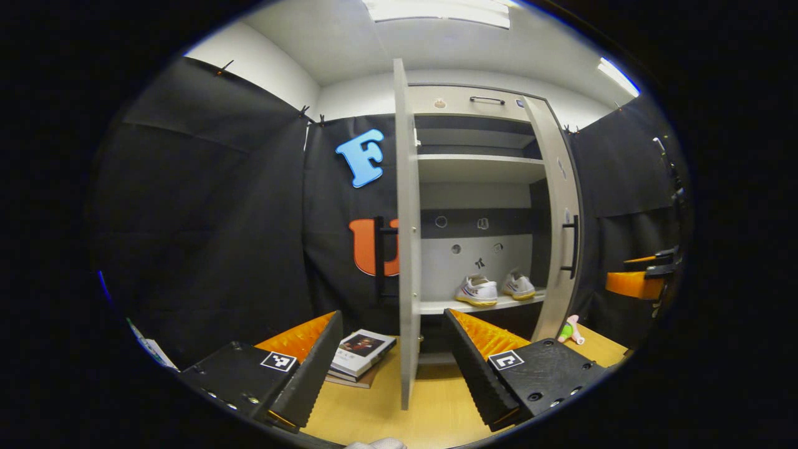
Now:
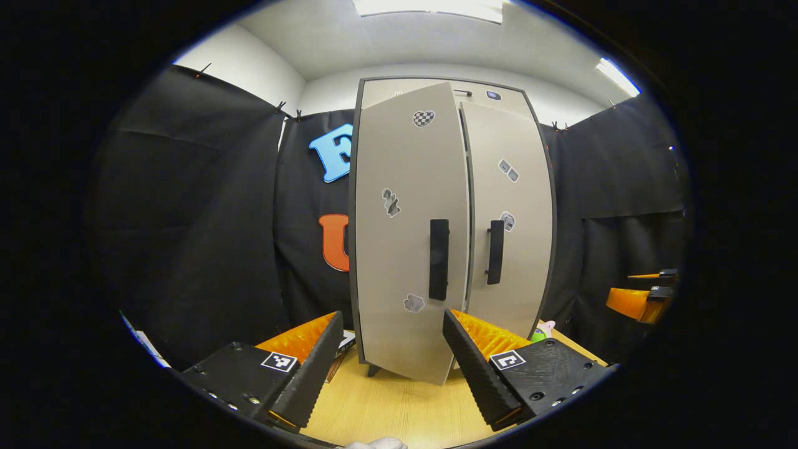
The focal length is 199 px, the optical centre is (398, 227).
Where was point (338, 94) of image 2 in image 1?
[359, 100]
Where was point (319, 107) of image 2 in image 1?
[341, 113]
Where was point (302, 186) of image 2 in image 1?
[330, 191]
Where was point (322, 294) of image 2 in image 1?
[352, 300]
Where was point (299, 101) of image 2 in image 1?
[317, 107]
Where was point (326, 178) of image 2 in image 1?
[355, 183]
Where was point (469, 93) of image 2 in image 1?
[502, 102]
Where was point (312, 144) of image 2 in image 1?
[338, 149]
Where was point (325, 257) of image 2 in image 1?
[356, 262]
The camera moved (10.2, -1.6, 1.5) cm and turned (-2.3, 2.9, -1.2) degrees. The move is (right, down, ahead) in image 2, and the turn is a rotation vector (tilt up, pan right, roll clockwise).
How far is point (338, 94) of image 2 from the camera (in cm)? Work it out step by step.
In image 1: (359, 100)
Lens distortion: too large to triangulate
Depth ≈ 114.4 cm
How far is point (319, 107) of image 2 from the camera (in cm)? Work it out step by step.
In image 1: (341, 113)
Lens distortion: too large to triangulate
Depth ≈ 113.2 cm
